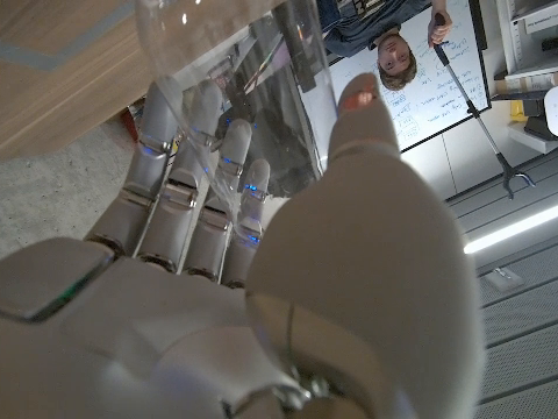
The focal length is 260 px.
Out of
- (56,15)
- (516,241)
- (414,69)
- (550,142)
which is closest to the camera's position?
(56,15)

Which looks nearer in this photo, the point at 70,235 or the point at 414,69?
the point at 70,235

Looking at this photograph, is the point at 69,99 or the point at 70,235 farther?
the point at 70,235

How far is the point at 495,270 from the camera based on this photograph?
1739mm

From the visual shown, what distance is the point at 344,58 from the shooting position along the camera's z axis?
1.801m

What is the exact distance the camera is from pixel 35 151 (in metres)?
0.394

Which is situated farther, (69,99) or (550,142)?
(550,142)

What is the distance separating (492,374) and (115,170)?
5.725 ft

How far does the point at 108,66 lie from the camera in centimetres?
29.4

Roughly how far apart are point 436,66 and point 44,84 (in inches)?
89.67

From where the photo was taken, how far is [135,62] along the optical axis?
325 mm

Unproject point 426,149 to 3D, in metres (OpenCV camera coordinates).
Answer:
(1.192, -0.454, 2.316)

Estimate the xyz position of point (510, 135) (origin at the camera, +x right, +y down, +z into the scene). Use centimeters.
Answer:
(185.0, -54.8, 236.0)

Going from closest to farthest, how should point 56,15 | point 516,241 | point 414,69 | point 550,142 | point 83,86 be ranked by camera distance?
point 56,15 < point 83,86 < point 414,69 < point 516,241 < point 550,142

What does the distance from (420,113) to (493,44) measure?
65.3 centimetres

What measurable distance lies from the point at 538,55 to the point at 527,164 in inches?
31.34

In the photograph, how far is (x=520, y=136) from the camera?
7.490 ft

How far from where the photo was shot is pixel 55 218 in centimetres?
41.1

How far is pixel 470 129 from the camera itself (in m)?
2.312

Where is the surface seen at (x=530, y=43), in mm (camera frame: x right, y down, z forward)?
(1667, -1026, 1992)

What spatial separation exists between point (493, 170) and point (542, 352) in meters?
1.569

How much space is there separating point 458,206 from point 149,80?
2559mm

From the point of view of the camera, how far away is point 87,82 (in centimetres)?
29.6
